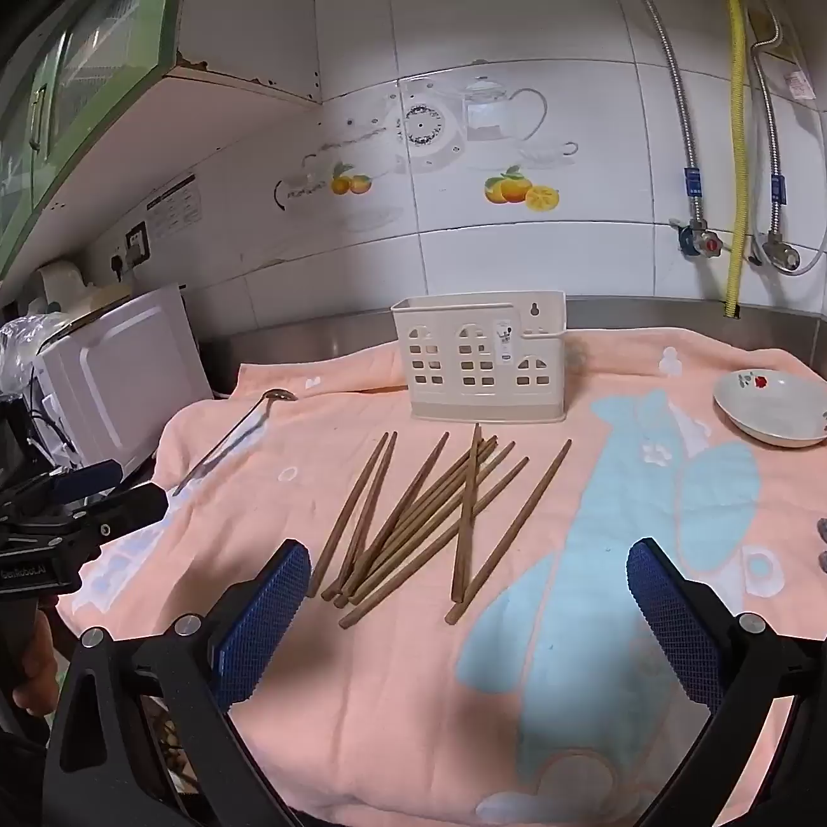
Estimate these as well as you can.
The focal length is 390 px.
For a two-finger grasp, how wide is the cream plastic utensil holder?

approximately 18.7 cm

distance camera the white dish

approximately 38.7 cm

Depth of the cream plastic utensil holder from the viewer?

approximately 42.4 cm

